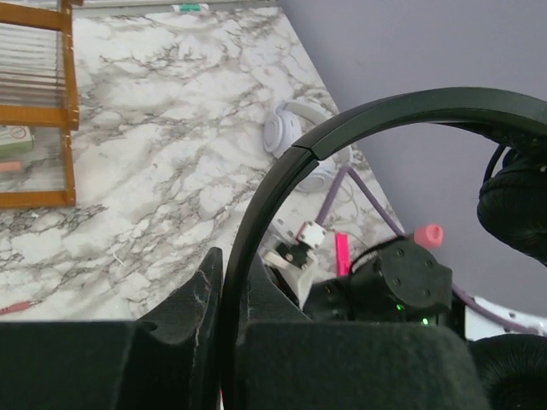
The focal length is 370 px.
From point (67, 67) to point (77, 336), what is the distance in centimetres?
43.0

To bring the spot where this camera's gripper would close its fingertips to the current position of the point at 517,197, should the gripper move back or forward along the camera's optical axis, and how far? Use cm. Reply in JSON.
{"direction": "back", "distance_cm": 2.0}

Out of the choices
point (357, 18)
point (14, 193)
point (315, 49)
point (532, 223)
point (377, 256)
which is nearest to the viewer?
point (532, 223)

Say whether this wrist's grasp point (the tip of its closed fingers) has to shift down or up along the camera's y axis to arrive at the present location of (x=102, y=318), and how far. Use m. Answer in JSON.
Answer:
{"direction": "down", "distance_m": 0.129}

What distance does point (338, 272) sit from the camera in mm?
695

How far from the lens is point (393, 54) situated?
761 millimetres

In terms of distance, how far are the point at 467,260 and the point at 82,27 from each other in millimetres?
861

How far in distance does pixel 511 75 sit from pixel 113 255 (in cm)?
69.2

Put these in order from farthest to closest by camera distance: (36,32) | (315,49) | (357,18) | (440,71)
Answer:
(315,49)
(357,18)
(440,71)
(36,32)

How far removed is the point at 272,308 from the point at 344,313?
289 mm

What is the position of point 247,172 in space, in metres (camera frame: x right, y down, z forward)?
(-0.048, -0.059, 0.669)

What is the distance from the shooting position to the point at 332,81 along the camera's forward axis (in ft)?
2.928

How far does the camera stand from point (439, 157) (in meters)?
0.766

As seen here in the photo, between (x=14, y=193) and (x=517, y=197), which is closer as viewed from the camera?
(x=517, y=197)

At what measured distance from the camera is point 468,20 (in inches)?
25.44

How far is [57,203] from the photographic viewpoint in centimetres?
46.9

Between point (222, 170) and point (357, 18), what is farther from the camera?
point (357, 18)

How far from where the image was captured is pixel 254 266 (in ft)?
0.373

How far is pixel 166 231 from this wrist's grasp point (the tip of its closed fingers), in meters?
0.434

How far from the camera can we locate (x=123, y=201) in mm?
538

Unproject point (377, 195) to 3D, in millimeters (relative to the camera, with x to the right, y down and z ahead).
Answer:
(230, -22, 836)

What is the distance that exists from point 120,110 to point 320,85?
459 mm

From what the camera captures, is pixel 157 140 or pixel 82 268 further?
pixel 157 140

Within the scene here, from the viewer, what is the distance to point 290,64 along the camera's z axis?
0.822 metres

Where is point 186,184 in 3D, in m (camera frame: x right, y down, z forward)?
(-0.142, -0.033, 0.599)

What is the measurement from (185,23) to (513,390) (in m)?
0.751

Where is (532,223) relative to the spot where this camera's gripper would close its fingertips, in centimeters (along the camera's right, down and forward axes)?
(10.2, -1.4, -2.1)
